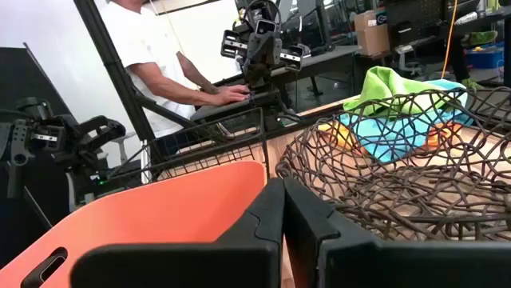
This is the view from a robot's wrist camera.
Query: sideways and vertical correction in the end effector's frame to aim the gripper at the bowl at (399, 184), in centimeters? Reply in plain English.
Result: The sideways and vertical offset from the gripper's axis to the bowl at (399, 184) is 19.5 cm to the right and 13.3 cm down.
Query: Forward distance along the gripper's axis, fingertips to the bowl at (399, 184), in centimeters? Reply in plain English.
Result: Along the tool axis, the bowl at (399, 184) sits beyond the tool tip by 24.2 cm.
